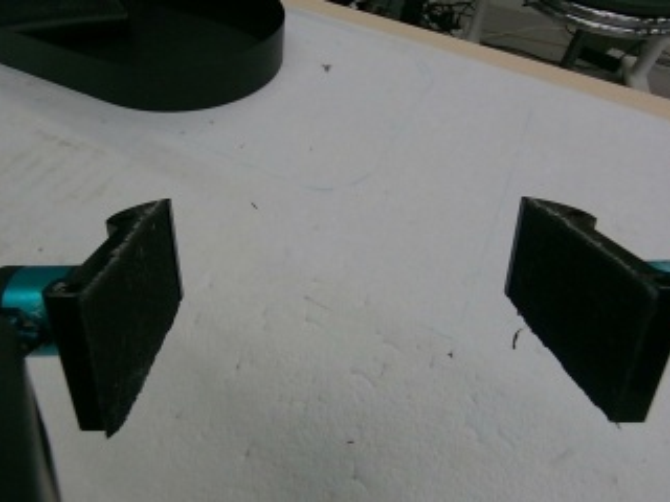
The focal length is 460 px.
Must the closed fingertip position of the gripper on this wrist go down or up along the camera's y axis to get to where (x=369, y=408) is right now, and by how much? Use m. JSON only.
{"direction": "down", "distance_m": 0.053}

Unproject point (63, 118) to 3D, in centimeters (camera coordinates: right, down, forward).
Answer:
(-16.4, -8.1, 26.5)

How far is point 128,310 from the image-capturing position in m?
0.08

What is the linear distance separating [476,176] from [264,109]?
0.14 m

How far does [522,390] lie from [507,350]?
17 millimetres

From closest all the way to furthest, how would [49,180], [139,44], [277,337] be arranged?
1. [277,337]
2. [49,180]
3. [139,44]

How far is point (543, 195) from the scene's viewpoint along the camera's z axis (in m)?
0.26

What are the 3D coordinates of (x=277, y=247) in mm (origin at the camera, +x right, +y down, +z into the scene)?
(-28, -2, 217)

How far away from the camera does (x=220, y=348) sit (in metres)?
0.18

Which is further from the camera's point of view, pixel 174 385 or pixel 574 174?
pixel 574 174

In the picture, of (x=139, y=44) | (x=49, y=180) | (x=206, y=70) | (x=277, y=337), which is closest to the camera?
(x=277, y=337)

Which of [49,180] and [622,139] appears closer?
[49,180]

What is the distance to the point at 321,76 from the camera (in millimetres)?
323

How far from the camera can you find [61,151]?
245 mm

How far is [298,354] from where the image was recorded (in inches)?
7.17

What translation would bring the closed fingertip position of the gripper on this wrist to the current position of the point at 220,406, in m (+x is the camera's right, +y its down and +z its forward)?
(-0.044, 0.051, 0.052)

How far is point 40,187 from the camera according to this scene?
0.23 meters

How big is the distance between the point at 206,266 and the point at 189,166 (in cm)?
7.2

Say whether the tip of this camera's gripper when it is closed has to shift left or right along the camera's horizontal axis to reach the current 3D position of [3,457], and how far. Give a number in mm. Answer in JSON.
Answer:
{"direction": "left", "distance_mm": 37}

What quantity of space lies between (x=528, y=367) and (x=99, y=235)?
0.655ft

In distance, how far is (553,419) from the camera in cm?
17.7

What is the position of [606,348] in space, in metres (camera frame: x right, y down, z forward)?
(0.047, 0.017, 0.082)

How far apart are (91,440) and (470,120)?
0.909 ft

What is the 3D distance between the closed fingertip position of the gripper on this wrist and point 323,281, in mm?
95

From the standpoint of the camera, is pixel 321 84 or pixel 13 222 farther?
pixel 321 84

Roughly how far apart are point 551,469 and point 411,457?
5.0 centimetres

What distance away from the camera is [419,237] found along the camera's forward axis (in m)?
0.23
